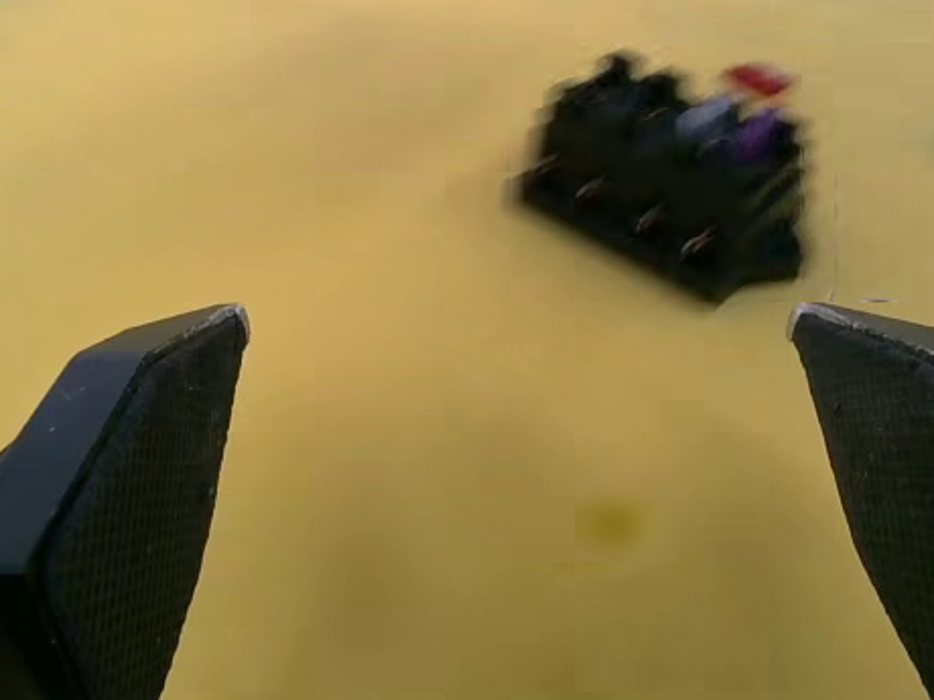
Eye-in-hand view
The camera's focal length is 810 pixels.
the fuse box physical width = 42 millimeters
viewer distance to the fuse box = 188 millimeters
the fuse box real-world length = 68 millimeters
distance from camera to the pinkish-purple fuse = 185 millimeters
